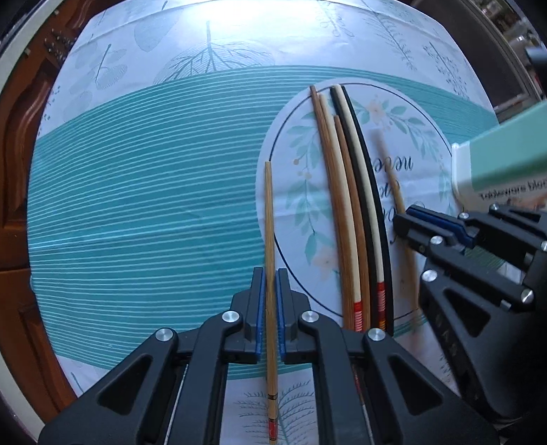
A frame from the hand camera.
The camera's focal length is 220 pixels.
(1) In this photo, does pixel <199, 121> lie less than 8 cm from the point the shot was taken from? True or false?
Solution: False
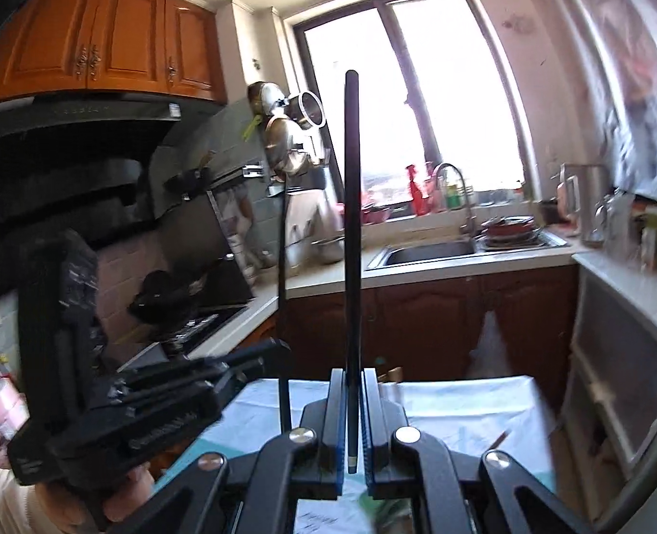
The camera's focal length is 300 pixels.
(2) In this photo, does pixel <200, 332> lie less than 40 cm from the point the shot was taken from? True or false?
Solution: False
